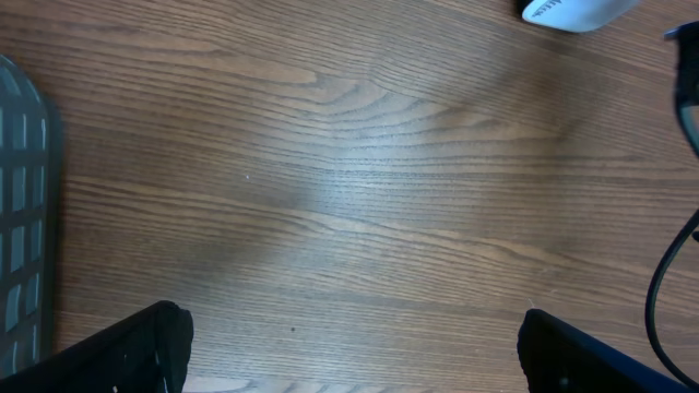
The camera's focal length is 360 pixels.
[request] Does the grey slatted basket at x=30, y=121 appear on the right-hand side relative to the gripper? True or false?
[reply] False.
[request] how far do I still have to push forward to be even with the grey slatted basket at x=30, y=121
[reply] About 5.9 inches, forward only.
